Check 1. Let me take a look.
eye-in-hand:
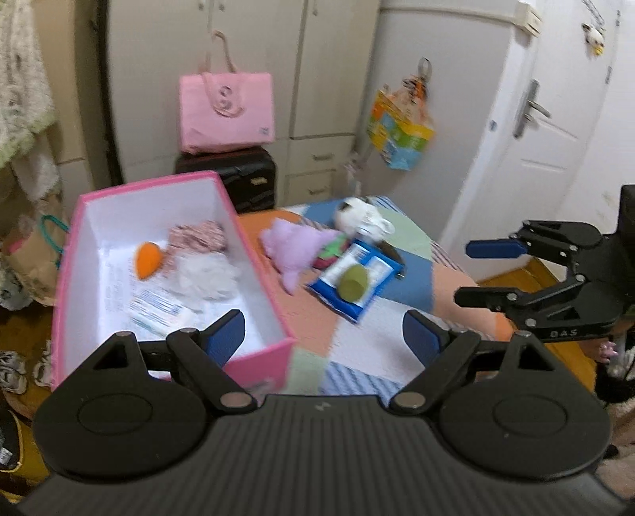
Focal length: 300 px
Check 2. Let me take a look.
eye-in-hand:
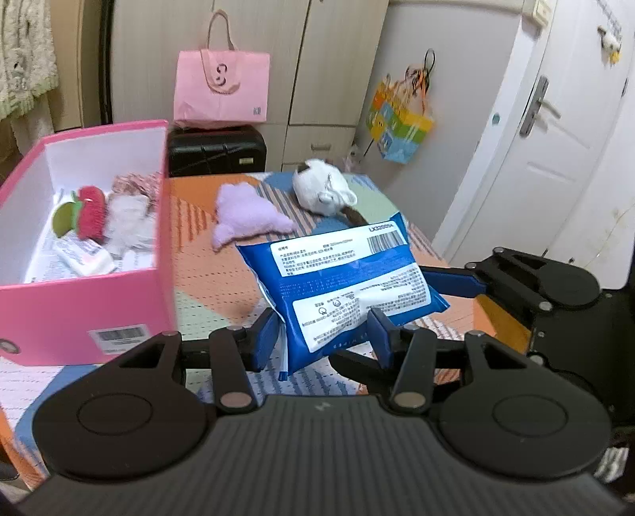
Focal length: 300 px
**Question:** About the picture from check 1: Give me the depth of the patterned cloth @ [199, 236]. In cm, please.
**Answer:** 37.5 cm

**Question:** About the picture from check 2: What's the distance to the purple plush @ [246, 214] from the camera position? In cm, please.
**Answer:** 33.6 cm

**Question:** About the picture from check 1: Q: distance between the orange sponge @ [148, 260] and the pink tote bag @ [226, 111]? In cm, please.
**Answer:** 69.0 cm

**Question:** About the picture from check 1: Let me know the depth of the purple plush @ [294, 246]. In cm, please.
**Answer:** 39.4 cm

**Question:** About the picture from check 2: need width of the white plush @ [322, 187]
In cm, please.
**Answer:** 7.3 cm

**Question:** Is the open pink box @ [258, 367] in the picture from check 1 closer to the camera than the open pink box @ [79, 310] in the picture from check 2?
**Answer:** no

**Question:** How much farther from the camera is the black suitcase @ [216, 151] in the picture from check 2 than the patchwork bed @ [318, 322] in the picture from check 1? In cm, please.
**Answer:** 49.8 cm

